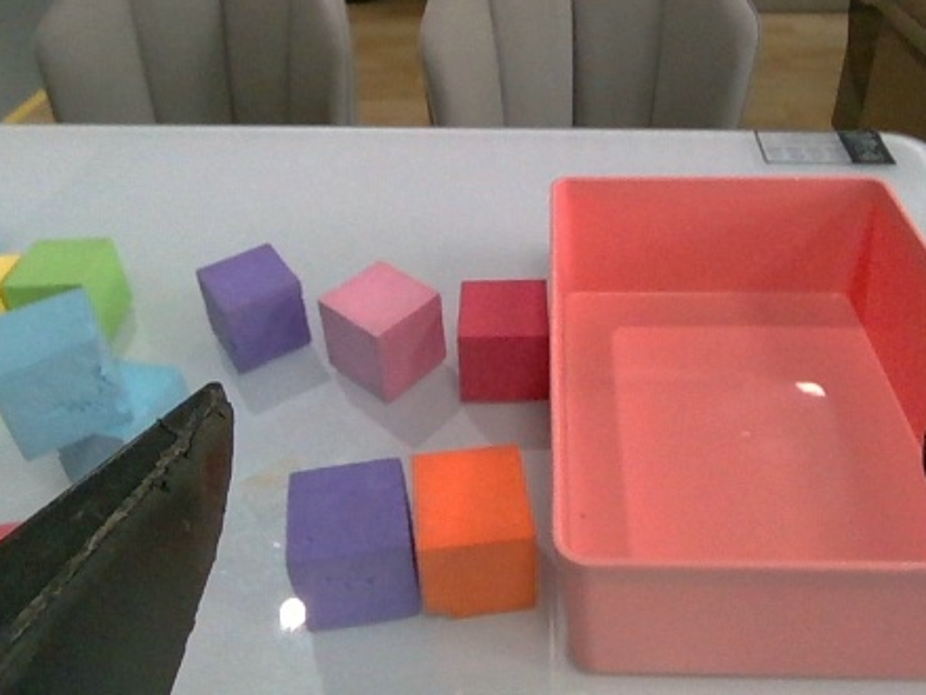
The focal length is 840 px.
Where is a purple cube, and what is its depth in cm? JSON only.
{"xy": [348, 519], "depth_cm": 42.8}
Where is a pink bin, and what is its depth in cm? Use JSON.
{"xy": [765, 338], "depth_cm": 62.9}
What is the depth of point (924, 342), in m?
0.54
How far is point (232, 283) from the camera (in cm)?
60.1
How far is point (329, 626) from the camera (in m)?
0.44
